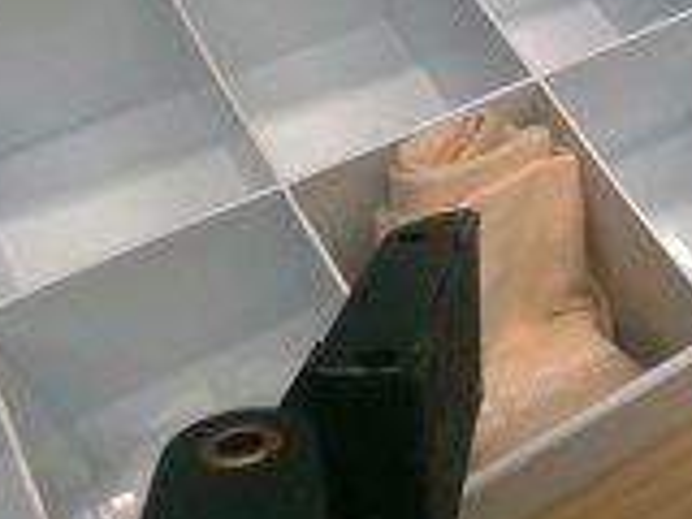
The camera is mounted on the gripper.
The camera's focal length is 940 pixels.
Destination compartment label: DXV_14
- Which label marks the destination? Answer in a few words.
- DXV_14
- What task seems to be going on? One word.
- Organizing
- Camera-to-cloth at (521, 205) range in meters?
- Close to 0.20 m.
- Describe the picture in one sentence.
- A black gripper reaches over a white divided organizer in which one compartment holds a folded peach-colored fabric item.
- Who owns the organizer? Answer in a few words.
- Can't tell from the photo.
